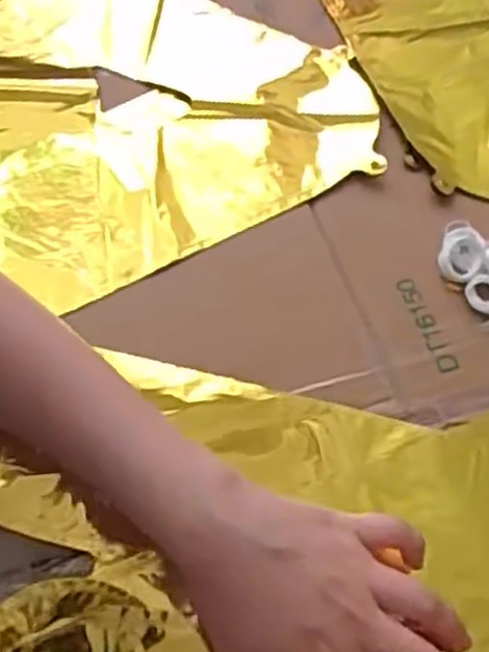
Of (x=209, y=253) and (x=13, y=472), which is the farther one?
(x=209, y=253)

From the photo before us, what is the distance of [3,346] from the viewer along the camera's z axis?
361 mm

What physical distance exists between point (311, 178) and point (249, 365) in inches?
5.62

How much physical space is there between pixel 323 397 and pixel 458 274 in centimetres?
12.4

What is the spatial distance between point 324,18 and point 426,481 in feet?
1.21

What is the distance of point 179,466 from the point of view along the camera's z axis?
0.36 m

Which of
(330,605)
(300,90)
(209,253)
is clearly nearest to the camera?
(330,605)

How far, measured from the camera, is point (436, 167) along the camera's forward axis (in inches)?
21.42

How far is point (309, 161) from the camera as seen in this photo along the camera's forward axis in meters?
0.53

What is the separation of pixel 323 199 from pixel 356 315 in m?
0.09

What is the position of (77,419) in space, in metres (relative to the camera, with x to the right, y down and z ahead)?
(-0.078, 0.044, 0.363)

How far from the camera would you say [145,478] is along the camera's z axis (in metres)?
0.36

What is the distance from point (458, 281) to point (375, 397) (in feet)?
0.32

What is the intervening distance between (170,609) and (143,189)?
257 millimetres

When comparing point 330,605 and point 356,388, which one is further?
point 356,388

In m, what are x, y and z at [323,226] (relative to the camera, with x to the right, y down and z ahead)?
(0.050, -0.065, 0.514)

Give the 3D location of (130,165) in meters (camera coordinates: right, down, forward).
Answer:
(-0.075, -0.106, 0.511)

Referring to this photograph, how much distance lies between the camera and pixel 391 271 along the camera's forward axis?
503 millimetres

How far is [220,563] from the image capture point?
0.36m

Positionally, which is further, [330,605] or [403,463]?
[403,463]

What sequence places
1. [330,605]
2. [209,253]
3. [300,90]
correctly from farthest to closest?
[300,90]
[209,253]
[330,605]

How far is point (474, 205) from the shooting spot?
1.761ft

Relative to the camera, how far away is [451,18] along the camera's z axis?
63.5 cm
